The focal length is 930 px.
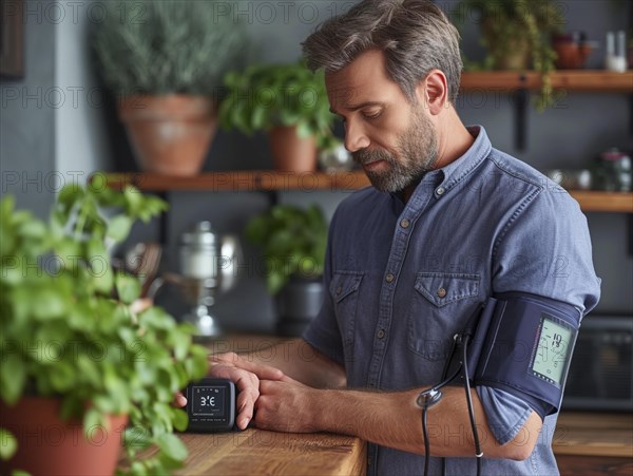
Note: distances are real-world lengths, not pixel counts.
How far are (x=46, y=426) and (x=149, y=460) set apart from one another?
0.09 meters

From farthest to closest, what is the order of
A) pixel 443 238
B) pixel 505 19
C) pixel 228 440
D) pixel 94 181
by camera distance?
pixel 505 19, pixel 443 238, pixel 228 440, pixel 94 181

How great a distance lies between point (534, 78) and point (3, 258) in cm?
226

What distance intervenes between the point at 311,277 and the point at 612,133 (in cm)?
106

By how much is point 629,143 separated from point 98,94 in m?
1.69

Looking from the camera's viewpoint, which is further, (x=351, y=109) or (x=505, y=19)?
(x=505, y=19)

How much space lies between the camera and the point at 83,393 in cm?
72

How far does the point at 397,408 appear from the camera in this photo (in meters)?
1.35

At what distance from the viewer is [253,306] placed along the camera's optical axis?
3100 millimetres

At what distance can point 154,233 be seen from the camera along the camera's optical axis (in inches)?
124

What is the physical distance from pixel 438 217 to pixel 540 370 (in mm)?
336

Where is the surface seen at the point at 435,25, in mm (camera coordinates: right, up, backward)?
(215, 384, -1683)

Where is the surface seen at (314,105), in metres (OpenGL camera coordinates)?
(0.00, 0.40, -2.79)

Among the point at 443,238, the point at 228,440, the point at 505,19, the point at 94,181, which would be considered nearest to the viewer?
the point at 94,181

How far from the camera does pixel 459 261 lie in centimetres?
152

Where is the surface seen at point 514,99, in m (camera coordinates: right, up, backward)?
(0.63, 0.44, -2.96)

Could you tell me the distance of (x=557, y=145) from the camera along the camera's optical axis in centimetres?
296

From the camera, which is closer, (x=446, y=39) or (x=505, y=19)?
(x=446, y=39)

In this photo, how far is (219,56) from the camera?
114 inches

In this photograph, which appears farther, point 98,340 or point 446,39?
point 446,39

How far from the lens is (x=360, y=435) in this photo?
1338 mm

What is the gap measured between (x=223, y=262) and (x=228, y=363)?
1388mm

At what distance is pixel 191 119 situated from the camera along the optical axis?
9.45 ft
